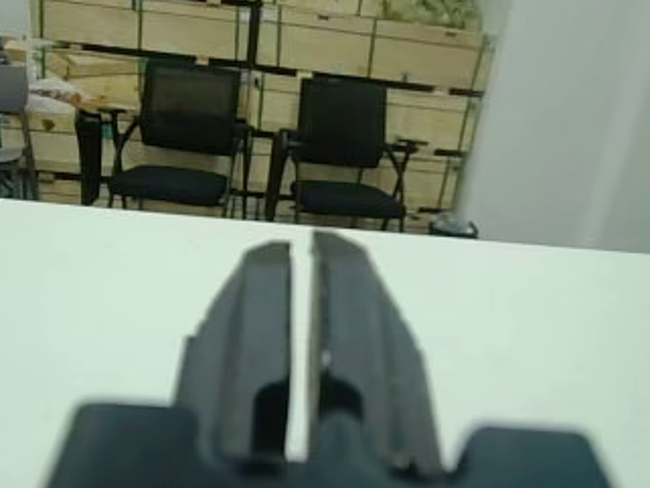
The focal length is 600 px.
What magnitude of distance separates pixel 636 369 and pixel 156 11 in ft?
8.95

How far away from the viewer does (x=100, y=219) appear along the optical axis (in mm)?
623

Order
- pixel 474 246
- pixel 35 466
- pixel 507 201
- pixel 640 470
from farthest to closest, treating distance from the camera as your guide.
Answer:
pixel 507 201, pixel 474 246, pixel 640 470, pixel 35 466

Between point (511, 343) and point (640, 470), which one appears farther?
point (511, 343)

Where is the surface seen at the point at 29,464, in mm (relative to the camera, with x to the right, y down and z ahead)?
(-130, 97, 249)

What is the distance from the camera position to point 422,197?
9.425ft

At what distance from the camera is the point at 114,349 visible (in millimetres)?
359

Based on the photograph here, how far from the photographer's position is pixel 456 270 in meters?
0.62

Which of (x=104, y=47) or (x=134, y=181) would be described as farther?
(x=104, y=47)

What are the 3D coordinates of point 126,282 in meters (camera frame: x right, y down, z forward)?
(-0.157, 0.030, 0.465)

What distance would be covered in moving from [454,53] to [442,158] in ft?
1.46

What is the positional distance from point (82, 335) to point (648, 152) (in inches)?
105.55

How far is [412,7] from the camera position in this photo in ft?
9.23

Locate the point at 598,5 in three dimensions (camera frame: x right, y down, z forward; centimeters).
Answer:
(105.0, -91.4, 246.9)

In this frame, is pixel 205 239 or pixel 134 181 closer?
pixel 205 239

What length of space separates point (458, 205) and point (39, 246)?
2476 mm

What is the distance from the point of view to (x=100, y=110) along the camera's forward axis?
2593mm

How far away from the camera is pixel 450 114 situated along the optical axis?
9.140 feet

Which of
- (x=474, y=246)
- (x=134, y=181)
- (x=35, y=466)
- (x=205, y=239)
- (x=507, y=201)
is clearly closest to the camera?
(x=35, y=466)

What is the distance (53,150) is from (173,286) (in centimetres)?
242.7

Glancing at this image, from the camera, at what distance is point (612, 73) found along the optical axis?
8.287 feet

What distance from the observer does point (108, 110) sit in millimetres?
2625

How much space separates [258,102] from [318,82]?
35.0cm
